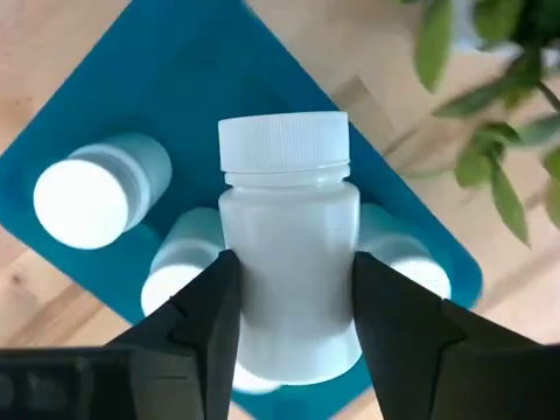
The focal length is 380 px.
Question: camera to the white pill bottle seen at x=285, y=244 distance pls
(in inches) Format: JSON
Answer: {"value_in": 3.6}

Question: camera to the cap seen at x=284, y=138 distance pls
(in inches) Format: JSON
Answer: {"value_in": 3.5}

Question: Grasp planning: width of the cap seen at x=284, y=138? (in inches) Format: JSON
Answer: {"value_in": 0.5}

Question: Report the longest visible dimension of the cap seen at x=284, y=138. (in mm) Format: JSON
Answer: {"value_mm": 33}

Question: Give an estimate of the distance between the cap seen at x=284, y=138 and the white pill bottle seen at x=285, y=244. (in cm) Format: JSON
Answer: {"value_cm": 2.5}

